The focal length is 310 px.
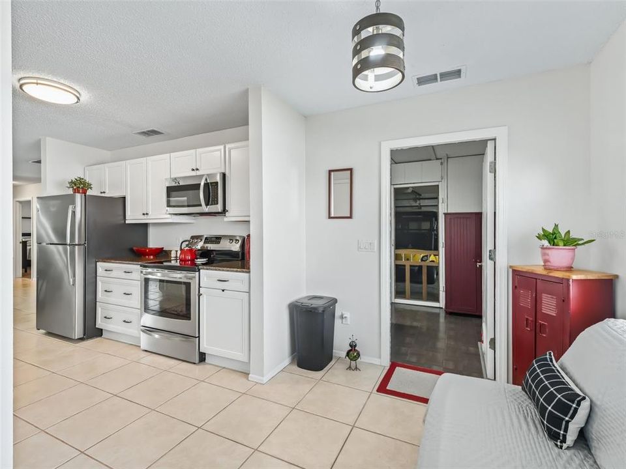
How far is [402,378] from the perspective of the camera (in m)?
2.78

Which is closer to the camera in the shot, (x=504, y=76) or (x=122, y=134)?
(x=504, y=76)

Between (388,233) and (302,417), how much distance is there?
1.75 m

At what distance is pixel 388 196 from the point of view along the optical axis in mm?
3055

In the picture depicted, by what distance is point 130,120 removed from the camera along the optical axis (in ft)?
11.6

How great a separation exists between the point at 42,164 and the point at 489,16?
5191mm

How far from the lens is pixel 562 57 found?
2.27m

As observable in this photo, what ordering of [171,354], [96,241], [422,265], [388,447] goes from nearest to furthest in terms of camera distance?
[388,447] → [171,354] → [96,241] → [422,265]

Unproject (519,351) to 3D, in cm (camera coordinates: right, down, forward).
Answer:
(157, 89, 239)

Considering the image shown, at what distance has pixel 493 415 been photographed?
1405 millimetres

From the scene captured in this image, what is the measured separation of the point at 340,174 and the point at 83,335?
3.57 m

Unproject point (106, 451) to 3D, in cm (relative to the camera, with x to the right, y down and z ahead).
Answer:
(-125, 131, 189)

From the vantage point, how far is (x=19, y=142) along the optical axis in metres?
4.30

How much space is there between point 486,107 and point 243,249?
9.44 ft

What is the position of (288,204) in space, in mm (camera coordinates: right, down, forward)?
(-241, -299, 3090)

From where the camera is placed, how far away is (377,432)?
6.73 feet

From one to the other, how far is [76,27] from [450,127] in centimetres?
284

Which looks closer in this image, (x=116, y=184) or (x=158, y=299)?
(x=158, y=299)

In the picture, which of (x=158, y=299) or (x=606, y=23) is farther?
(x=158, y=299)

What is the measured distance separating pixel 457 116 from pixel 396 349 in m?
2.42

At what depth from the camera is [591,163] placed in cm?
233

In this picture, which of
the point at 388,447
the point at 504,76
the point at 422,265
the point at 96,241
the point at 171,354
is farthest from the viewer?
the point at 422,265

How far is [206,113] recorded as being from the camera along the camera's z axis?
3.34m
